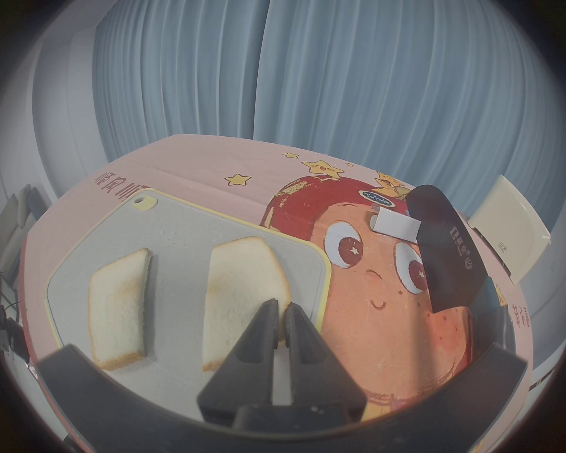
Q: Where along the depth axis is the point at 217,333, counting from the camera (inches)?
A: 2.8 in
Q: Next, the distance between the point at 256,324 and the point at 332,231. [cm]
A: 11.7 cm
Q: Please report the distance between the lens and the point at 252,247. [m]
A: 0.115 m
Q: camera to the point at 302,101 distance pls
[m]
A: 0.623 m
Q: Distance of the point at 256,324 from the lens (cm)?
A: 6.6 cm
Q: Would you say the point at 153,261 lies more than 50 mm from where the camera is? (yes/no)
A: Yes
